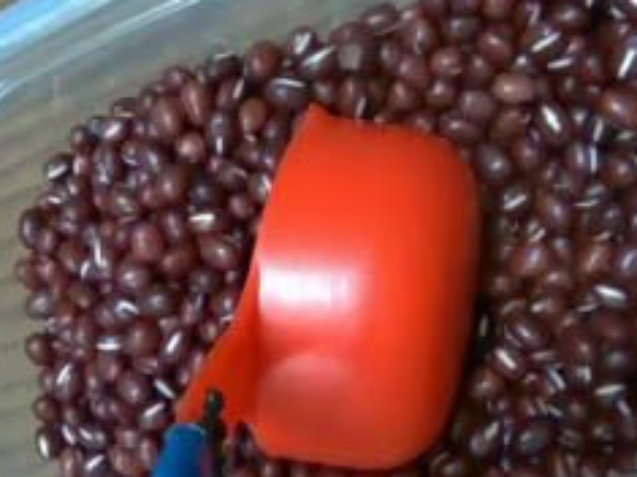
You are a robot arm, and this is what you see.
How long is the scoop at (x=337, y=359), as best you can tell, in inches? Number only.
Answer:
2.4
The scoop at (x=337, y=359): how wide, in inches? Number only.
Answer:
1.5
